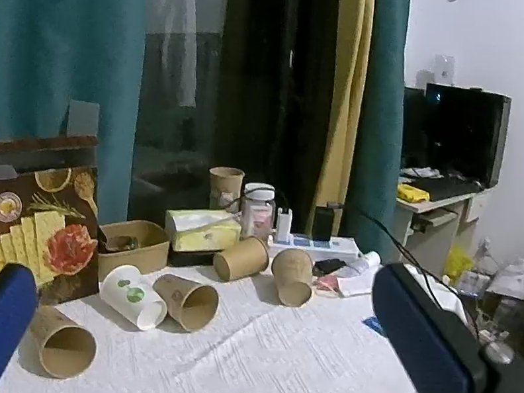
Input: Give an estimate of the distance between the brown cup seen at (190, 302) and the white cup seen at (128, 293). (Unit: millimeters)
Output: ~97 mm
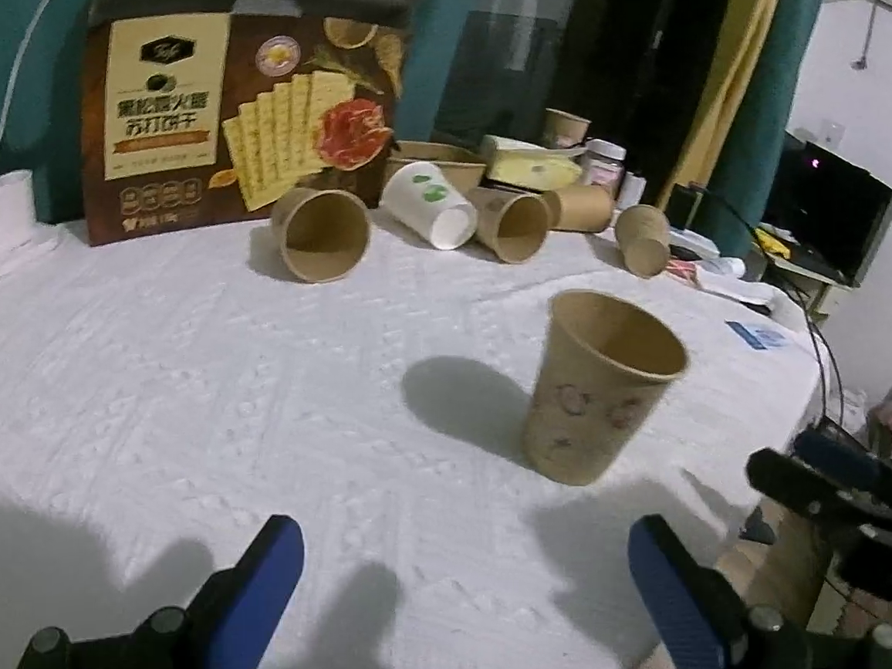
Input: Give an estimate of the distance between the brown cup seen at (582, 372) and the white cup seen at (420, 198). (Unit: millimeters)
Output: ~304 mm
